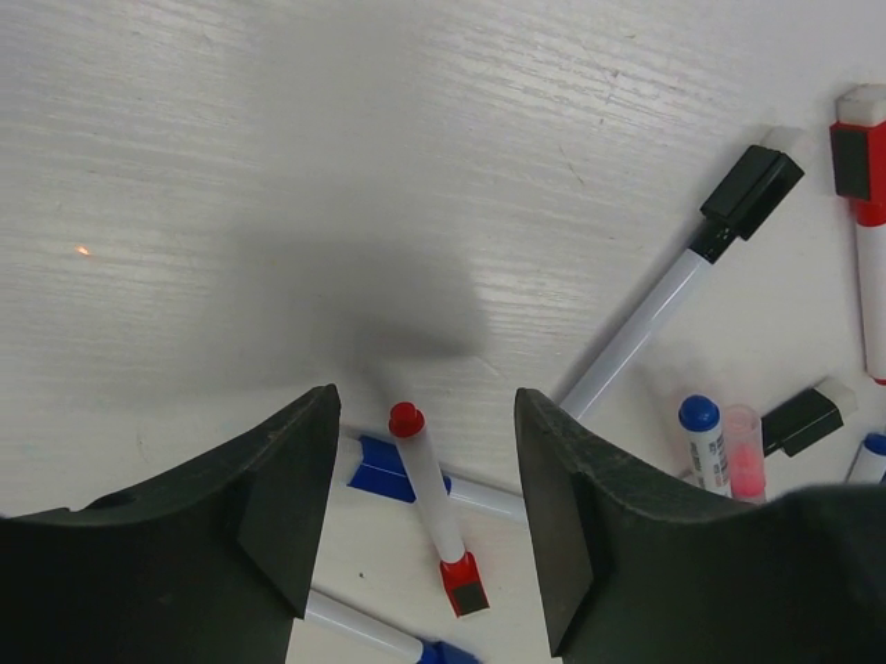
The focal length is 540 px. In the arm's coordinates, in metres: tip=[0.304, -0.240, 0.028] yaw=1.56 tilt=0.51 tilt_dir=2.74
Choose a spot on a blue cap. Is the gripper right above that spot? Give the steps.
Blue cap: at (699, 414)
Spot straight below the gripper: (416, 372)
Gap right in the picture ≈ 0.080 m
Gap up in the picture ≈ -0.010 m
Picture right, in the arm's axes = (cos(yaw), sin(yaw)) = (cos(1.56), sin(1.56)) = (0.011, 1.000)
Picture up, in the arm's axes = (-sin(yaw), cos(yaw)) = (-1.000, 0.011)
Move = gap right * picture right + gap up * picture up = 0.080 * (0.011, 1.000) + (-0.010) * (-1.000, 0.011) = (0.011, 0.080) m
Goal = tip + move = (0.304, -0.240) + (0.011, 0.080) = (0.315, -0.160) m
Distance to move = sqrt(0.011^2 + 0.080^2) = 0.081 m
Lined up (within 0.02 m)? 0.081 >= 0.02, so no
